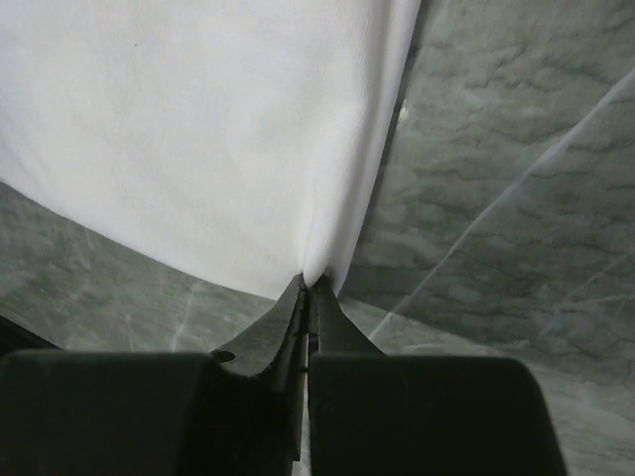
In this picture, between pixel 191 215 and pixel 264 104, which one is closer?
pixel 264 104

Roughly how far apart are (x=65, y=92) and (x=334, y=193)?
11.9 centimetres

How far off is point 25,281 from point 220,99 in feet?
0.894

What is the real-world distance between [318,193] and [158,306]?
0.148 m

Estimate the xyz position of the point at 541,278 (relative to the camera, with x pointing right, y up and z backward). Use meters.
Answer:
(0.063, -0.012, -0.114)

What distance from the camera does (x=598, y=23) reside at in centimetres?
7.9

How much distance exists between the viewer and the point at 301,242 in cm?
13.7

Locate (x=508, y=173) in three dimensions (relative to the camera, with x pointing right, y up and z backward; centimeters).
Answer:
(4.8, 1.7, -10.2)

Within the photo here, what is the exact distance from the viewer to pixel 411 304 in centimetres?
14.1

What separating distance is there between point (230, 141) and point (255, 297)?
0.078 meters

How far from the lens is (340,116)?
107 mm

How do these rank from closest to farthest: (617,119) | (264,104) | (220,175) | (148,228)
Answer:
(617,119) → (264,104) → (220,175) → (148,228)

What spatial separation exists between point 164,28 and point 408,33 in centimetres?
7.3

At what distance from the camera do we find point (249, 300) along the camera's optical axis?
18.2 centimetres

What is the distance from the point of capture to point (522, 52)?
0.087m

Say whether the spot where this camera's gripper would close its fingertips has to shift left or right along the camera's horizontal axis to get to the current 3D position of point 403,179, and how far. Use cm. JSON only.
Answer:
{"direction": "right", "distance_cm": 2.9}

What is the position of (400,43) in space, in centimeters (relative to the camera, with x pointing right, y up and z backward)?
(1.8, 4.7, -9.5)

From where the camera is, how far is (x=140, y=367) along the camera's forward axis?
0.033 m

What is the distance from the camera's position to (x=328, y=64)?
0.100m

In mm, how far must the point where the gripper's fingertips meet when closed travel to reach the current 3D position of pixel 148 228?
78

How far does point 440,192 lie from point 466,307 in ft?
0.141

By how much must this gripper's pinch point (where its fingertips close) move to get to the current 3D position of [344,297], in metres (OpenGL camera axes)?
(0.013, -0.005, -0.004)

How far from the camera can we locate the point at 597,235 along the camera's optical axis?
0.101 meters

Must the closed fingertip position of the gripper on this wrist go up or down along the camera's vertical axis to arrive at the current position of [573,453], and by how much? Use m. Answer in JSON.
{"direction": "down", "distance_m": 0.063}

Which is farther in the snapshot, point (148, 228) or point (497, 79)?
point (148, 228)

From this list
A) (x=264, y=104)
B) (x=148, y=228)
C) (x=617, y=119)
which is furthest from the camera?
(x=148, y=228)

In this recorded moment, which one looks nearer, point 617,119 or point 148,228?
point 617,119
